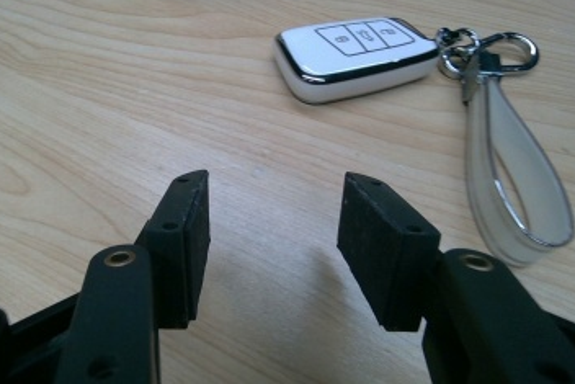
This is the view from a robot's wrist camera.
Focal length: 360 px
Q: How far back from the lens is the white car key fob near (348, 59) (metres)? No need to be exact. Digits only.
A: 0.15
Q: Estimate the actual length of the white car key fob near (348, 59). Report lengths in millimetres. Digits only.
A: 67
